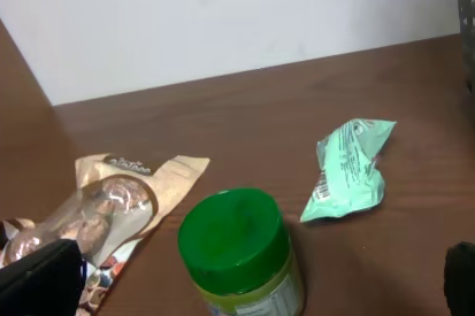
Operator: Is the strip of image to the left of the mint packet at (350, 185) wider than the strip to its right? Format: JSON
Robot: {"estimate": "yes"}
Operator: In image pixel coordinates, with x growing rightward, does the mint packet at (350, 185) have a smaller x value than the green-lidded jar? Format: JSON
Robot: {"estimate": "no"}
